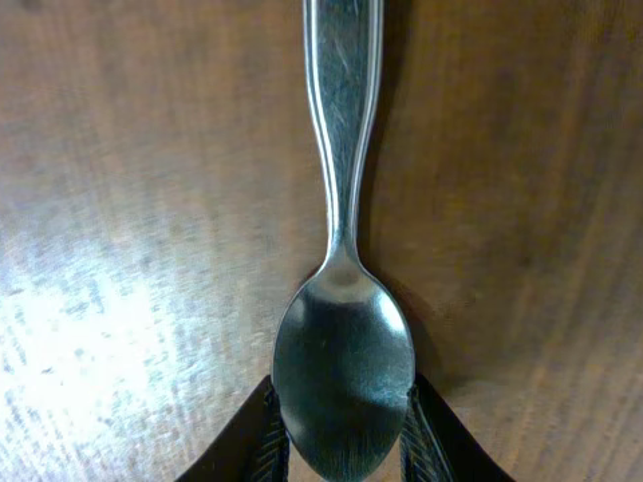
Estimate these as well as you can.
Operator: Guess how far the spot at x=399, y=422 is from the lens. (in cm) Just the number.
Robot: 8.6
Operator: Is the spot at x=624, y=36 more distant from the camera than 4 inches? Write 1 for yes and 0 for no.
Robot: 0
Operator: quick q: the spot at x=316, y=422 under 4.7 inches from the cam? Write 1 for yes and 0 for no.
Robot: 1
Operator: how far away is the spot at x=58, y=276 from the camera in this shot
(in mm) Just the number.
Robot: 87
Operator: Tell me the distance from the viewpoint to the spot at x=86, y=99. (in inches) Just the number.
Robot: 2.8
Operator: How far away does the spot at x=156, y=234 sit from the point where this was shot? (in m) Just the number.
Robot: 0.081
